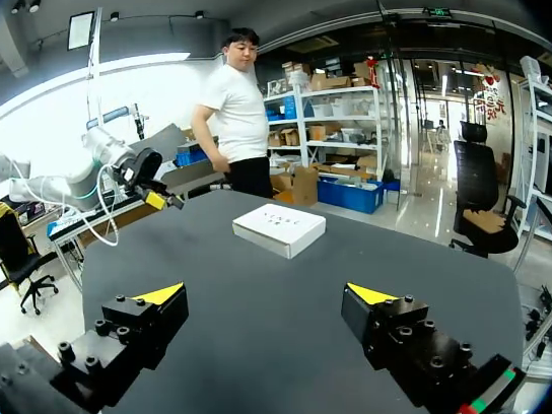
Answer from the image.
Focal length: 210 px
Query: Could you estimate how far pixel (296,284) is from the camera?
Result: About 36.7 centimetres.
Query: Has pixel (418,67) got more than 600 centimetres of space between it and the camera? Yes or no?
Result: No.
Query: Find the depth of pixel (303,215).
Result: About 55.6 centimetres.
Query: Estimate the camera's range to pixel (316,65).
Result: About 342.4 centimetres.
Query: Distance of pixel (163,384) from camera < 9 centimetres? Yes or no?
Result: No.
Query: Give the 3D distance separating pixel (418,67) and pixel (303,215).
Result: About 548.3 centimetres.
